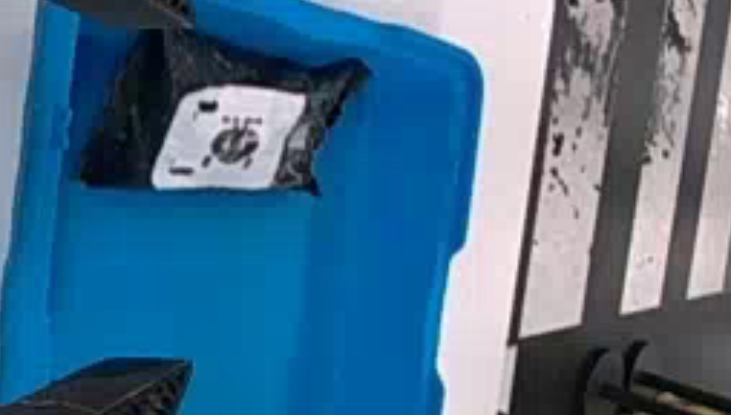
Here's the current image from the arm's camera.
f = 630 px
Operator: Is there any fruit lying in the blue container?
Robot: No, there isn't any fruit in the blue container.
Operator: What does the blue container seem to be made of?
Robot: It seems to be made of plastic.
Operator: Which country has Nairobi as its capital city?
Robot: Kenya
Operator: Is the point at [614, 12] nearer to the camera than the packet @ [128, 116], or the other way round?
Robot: The packet @ [128, 116].
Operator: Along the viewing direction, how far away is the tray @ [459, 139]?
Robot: About 36.8 centimetres.
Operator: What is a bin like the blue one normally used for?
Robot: It's normally used for holding, storing or carrying things.
